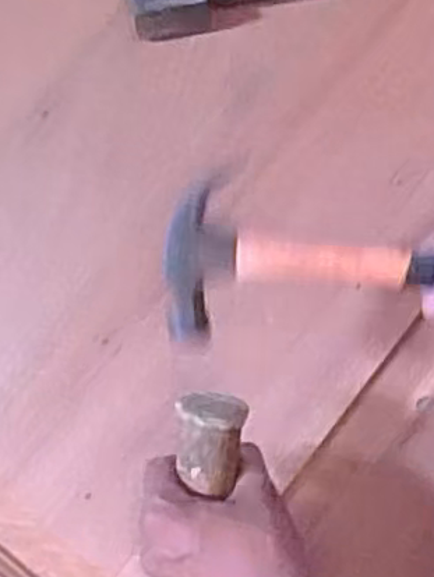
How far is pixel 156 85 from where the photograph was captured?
650mm

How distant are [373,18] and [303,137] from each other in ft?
0.355

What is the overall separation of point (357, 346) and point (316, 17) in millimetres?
249

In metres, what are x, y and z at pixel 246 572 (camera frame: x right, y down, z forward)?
(0.016, 0.147, 0.455)

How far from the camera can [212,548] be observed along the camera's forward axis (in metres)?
0.467

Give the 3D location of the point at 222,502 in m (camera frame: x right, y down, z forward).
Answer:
(0.003, 0.118, 0.483)

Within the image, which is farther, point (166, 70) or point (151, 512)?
point (166, 70)

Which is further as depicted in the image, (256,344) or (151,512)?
(256,344)

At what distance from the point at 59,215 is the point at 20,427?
15.2 cm

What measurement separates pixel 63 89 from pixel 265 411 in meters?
0.281

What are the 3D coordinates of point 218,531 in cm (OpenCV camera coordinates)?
(0.1, 13.0, 47.1)

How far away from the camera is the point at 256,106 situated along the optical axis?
0.640 meters

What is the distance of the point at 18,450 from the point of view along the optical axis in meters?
0.620

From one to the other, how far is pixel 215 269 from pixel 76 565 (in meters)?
0.249

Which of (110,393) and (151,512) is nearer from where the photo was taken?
(151,512)

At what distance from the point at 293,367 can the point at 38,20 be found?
332mm

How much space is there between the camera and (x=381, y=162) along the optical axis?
630 millimetres

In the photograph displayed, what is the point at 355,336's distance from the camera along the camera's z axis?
0.604 meters

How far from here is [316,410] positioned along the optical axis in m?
0.607

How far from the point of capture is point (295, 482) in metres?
0.600

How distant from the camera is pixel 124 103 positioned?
0.650 meters
